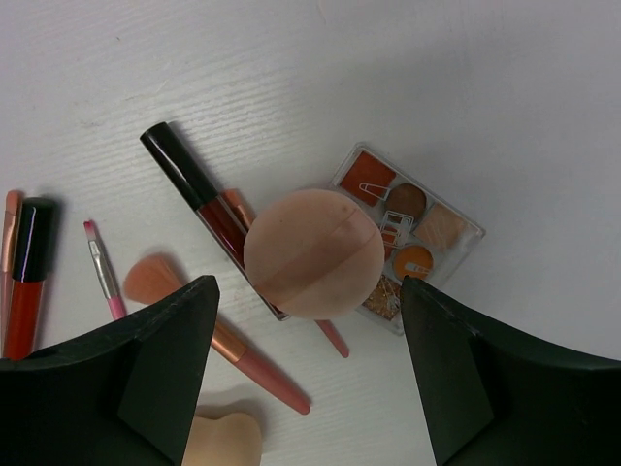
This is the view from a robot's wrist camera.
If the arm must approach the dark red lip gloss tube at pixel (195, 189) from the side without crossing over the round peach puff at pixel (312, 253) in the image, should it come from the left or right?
left
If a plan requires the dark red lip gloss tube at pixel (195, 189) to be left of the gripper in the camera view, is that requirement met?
yes
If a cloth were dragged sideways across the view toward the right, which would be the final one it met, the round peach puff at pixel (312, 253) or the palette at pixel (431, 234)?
the palette
